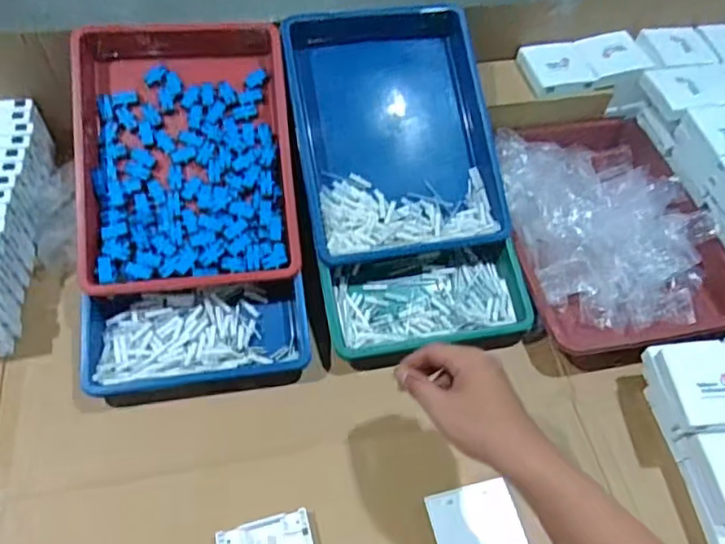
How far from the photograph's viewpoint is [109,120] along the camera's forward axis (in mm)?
695

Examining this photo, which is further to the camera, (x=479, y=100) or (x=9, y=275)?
(x=479, y=100)

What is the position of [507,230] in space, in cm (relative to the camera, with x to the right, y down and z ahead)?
(17.6, -5.1, 71.4)

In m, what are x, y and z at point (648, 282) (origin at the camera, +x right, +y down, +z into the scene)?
(0.351, 0.012, 0.717)

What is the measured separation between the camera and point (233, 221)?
685mm

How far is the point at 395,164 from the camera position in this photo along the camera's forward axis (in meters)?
0.742

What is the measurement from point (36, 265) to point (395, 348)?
17.59 inches

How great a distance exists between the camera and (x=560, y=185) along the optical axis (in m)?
0.764

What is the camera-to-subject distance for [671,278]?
28.37 inches

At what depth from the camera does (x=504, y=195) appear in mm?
723

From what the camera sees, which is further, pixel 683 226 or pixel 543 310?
pixel 683 226

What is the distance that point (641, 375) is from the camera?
2.179 feet

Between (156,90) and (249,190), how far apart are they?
0.554ft

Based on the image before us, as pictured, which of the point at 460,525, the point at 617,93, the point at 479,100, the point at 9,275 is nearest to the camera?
the point at 460,525

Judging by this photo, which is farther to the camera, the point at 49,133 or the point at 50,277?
the point at 49,133

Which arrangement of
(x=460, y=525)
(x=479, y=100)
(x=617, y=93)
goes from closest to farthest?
(x=460, y=525)
(x=479, y=100)
(x=617, y=93)

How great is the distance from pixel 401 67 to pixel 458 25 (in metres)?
0.089

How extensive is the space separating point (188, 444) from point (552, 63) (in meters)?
0.664

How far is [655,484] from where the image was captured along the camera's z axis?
612mm

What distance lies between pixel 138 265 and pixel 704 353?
2.008 feet

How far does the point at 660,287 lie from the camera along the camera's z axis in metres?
0.717

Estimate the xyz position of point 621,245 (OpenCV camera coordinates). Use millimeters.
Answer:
(321, -33, 725)

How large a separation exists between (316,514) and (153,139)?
0.458 metres
